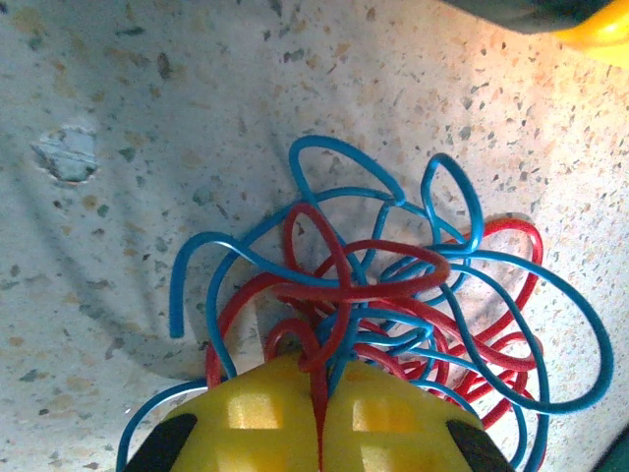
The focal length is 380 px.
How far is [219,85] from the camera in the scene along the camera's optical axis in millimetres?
64

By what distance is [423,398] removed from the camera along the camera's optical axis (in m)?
0.069

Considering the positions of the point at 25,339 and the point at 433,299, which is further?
the point at 433,299

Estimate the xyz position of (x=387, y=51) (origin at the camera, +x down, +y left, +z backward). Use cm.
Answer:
(-3.7, -1.5, -7.6)

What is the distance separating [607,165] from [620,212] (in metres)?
0.027

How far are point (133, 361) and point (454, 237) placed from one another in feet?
0.268

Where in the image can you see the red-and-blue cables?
(392, 294)

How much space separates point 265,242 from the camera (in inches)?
3.12

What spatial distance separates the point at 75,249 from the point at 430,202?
7.3 cm

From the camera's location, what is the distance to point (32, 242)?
0.060 m

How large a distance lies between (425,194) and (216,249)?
0.048 m

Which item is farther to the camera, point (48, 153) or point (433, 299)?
point (433, 299)

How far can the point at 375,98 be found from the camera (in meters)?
0.079

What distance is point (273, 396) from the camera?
0.071 meters

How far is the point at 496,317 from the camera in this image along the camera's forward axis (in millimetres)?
130

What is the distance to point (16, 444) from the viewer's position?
71 mm

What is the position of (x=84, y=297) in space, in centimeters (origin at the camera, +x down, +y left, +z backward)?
(1.1, 4.1, -6.7)
